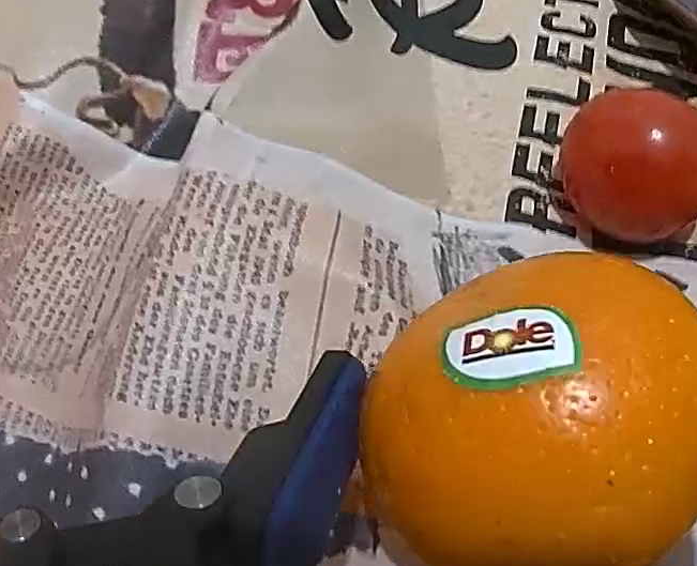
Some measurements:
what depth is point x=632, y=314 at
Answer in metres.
roughly 0.092 metres
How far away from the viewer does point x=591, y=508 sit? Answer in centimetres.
roughly 8.3 centimetres
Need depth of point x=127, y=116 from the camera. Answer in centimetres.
roughly 22.8 centimetres
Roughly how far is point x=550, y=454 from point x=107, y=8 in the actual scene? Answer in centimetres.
roughly 22.7 centimetres
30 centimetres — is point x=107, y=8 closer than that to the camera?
yep
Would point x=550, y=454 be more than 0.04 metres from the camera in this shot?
yep
